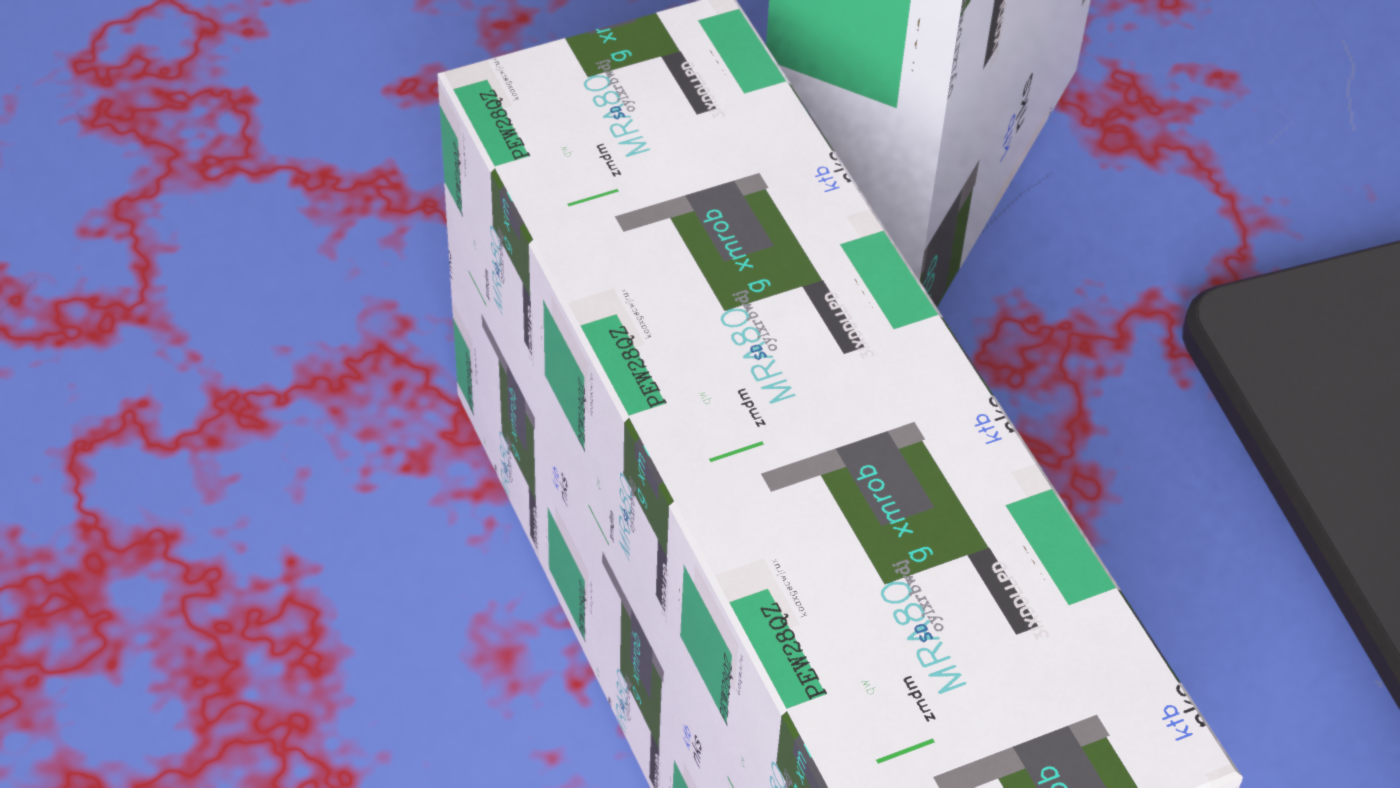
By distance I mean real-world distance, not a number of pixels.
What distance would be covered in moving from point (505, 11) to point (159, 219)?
3.63 inches

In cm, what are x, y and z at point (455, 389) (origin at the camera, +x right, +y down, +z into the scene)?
(-4.7, -0.1, 49.5)

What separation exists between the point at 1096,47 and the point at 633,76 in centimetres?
16.7

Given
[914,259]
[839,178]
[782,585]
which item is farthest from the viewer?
[914,259]

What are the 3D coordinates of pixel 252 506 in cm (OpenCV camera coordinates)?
(-8.3, 2.1, 47.6)

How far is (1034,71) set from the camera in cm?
51.2

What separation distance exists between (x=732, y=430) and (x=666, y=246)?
38 millimetres

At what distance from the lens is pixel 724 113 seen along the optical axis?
0.423 m

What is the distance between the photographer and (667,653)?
1.316ft

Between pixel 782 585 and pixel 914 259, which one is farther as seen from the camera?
pixel 914 259

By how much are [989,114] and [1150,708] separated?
0.165 m

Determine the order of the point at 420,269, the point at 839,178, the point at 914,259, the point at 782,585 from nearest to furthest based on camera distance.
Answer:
the point at 782,585 < the point at 839,178 < the point at 914,259 < the point at 420,269

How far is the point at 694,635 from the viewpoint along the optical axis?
1.254ft

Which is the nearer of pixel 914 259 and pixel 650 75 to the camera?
pixel 650 75

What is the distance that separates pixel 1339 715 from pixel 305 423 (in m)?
0.198

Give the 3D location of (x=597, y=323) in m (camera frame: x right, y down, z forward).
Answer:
(-0.016, -0.011, 0.394)

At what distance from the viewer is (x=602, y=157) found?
0.416 meters

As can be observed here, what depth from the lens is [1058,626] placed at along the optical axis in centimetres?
36.1

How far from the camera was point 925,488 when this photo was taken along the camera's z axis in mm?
376

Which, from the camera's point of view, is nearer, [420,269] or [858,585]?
[858,585]

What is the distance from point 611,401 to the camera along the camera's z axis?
38.6cm

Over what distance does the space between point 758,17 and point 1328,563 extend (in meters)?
0.179

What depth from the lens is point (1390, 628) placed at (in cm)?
45.8
